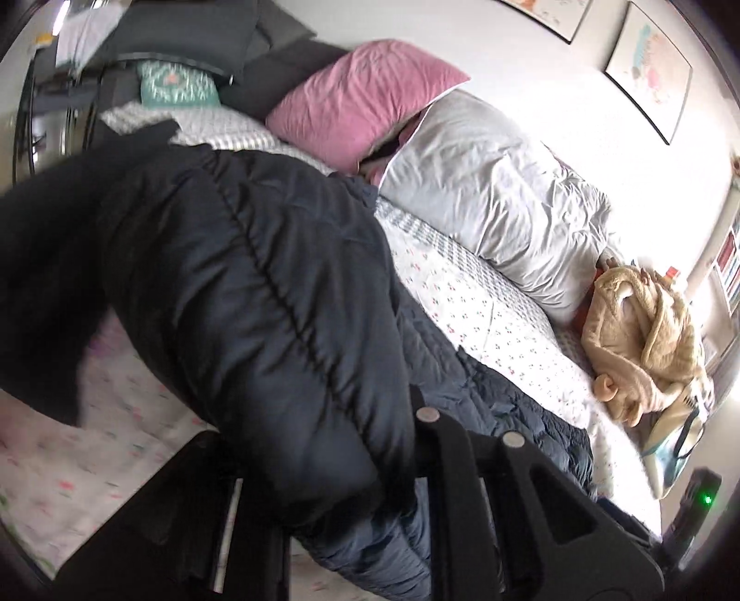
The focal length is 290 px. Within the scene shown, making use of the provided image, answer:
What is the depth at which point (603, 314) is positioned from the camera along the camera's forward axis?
0.641 m

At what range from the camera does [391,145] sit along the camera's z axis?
0.798 meters

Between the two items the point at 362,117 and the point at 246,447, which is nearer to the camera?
the point at 246,447

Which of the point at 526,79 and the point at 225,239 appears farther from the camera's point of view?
the point at 526,79

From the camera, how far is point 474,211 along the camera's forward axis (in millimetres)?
766

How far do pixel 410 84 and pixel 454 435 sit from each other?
3.353 ft

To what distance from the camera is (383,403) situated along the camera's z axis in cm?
7.5

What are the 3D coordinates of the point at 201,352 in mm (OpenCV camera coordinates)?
(-43, 14, 67)

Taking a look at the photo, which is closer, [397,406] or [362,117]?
[397,406]

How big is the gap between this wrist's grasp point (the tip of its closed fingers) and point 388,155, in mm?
806

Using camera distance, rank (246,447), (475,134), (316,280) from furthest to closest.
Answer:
1. (475,134)
2. (316,280)
3. (246,447)

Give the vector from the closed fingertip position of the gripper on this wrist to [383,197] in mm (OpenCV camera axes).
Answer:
(63, -329, 668)

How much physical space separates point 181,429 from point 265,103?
1097 mm

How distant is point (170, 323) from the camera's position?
70 millimetres

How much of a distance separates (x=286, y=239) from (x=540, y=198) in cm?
95.3

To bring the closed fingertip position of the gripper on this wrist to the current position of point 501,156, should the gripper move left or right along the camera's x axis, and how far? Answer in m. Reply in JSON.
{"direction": "right", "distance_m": 0.441}

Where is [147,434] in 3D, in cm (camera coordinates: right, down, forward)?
(-16.7, 10.6, 15.6)

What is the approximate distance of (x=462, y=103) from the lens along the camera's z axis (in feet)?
2.475

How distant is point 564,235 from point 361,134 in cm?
72.9

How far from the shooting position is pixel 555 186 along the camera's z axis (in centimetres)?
74.5

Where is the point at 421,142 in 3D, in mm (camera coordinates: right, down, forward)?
(177, -466, 751)

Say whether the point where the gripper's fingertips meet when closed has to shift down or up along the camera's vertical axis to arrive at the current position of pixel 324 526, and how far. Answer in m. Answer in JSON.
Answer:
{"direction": "down", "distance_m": 0.023}

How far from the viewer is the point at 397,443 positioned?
71 millimetres

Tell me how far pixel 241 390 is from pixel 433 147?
86.5 centimetres

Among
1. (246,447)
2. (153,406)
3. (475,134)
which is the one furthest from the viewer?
(475,134)

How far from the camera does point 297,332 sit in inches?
3.03
